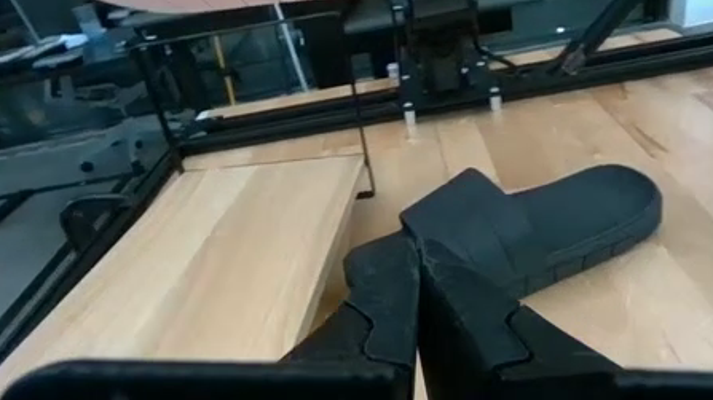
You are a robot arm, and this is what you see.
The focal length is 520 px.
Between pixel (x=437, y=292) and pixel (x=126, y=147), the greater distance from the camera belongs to pixel (x=126, y=147).
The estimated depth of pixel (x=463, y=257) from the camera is 33.5cm.
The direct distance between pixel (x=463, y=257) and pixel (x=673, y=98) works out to 39.2cm.
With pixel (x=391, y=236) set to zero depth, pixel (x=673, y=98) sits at 15.5cm.
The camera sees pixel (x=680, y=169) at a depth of 44.3cm.
